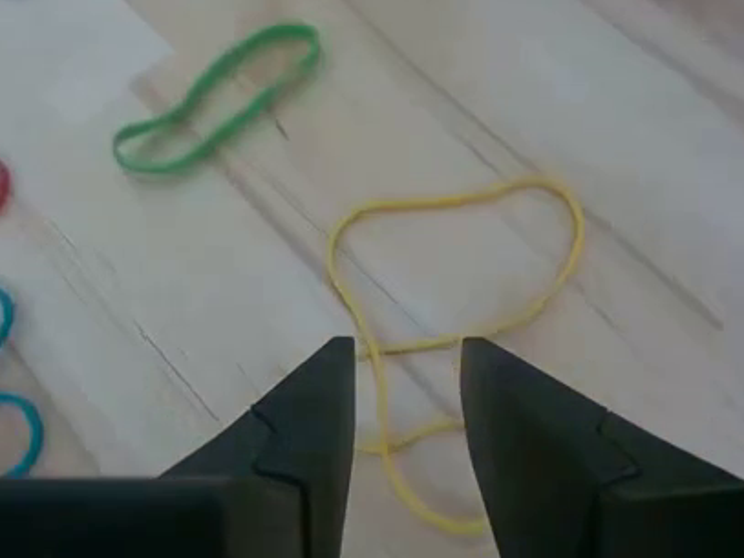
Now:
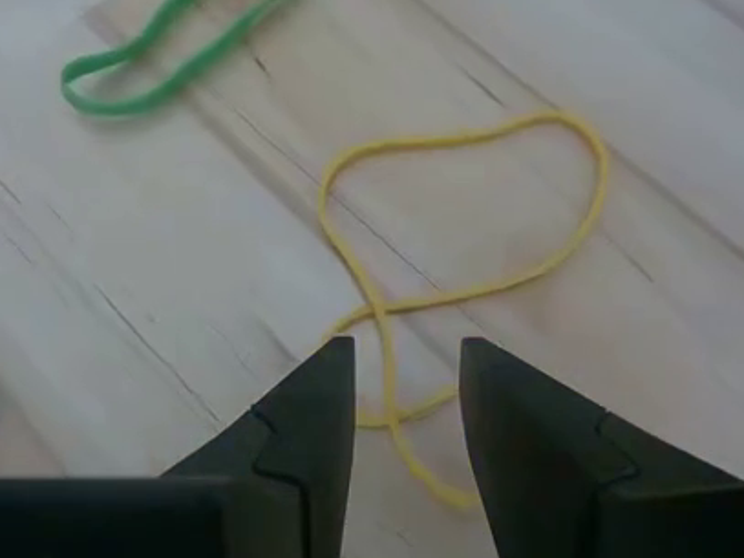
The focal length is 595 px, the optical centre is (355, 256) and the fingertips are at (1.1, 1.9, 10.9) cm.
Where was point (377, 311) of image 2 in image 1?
[373, 352]
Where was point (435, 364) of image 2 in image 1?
[423, 398]
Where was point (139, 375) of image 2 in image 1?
[171, 402]
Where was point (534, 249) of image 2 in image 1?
[516, 298]
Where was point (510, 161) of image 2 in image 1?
[497, 222]
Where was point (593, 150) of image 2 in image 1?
[571, 212]
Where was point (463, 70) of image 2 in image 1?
[460, 138]
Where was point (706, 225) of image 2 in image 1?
[670, 281]
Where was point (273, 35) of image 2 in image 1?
[293, 104]
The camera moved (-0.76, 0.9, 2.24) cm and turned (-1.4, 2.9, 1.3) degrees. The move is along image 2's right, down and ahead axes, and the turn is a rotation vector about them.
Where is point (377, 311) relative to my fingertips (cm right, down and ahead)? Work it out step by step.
In image 1: (373, 352)
Lens distortion: small
Corrected for the turn = (373, 352) rotated by (1.4, -2.9, -1.3) degrees = (345, 337)
Shift in x = 345 − 377 = -32 px
Pixels from centre = 345 − 355 = -10 px
Depth = (focal length × move right − pixels from centre × move ahead) / shift = (595 × (-0.76) − (-10) × 2.24) / (-32) = (-452.2 − (-22.4)) / (-32) = -429.8 / (-32) = 13.4 cm
Right of the camera = (x − centre x) × depth / focal length = (377 − 355) × 13.4 / 595 = 0.5 cm
Down from the camera = (y − centre y) × depth / focal length = (311 − 256) × 13.4 / 595 = 1.2 cm
Offset = (right, down, depth) − fingertips = (0.5, 1.2, 13.4) − (1.1, 1.9, 10.9) = (-0.6, -0.7, 2.5) cm
Is that point where the fingertips would close? no
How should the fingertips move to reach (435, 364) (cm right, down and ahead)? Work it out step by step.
In image 1: (423, 398)
Lens distortion: small
Corrected for the turn = (423, 398) rotated by (1.4, -2.9, -1.3) degrees = (395, 381)
Shift in x = 395 − 435 = -40 px
Pixels from centre = 395 − 355 = 40 px
Depth = (focal length × move right − pixels from centre × move ahead) / shift = (595 × (-0.76) − 40 × 2.24) / (-40) = (-452.2 − 89.6) / (-40) = -541.8 / (-40) = 13.5 cm
Right of the camera = (x − centre x) × depth / focal length = (435 − 355) × 13.5 / 595 = 1.8 cm
Down from the camera = (y − centre y) × depth / focal length = (364 − 256) × 13.5 / 595 = 2.5 cm
Offset = (right, down, depth) − fingertips = (1.8, 2.5, 13.5) − (1.1, 1.9, 10.9) = (0.7, 0.6, 2.6) cm
Is that point where the fingertips would close? no
